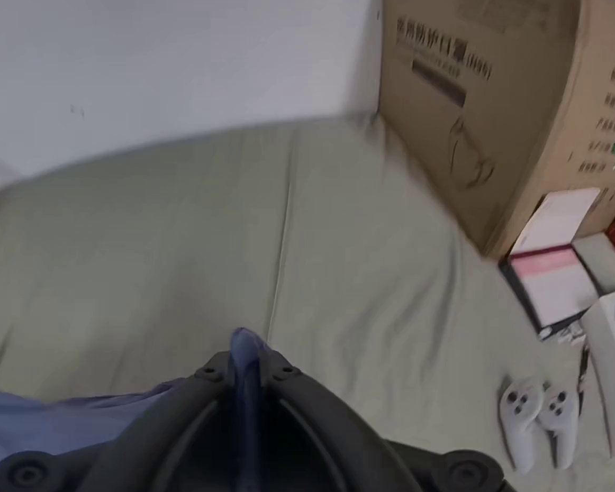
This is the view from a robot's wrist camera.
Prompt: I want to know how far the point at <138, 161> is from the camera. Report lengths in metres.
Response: 0.73 m

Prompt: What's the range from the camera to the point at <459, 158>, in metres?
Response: 0.55 m

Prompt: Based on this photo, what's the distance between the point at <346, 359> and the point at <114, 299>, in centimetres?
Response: 39 cm

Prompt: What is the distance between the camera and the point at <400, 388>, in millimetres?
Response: 368 mm

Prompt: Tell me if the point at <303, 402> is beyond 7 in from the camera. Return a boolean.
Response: false

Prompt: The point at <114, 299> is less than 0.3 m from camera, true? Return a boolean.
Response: false

